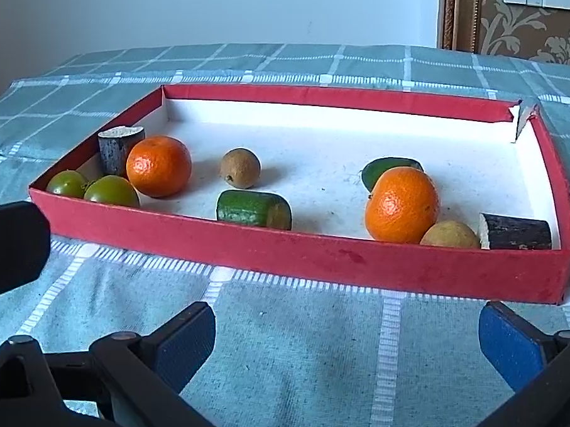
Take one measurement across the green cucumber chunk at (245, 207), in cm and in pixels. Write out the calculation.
Real size ≈ 4.0 cm
Opposite edges: (216, 204), (291, 212)
Size in pixels = sqrt((291 - 216)^2 + (212 - 204)^2) = 75 px
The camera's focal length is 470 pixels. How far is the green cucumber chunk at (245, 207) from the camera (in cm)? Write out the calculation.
Distance = focal length * real size / size in pixels = 470 * 4.0 / 75 = 25.1 cm
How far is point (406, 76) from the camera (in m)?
0.53
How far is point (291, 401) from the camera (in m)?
0.18
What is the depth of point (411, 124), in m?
0.38
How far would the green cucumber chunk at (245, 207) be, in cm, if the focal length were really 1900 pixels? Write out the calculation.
Distance = focal length * real size / size in pixels = 1900 * 4.0 / 75 = 101.3 cm
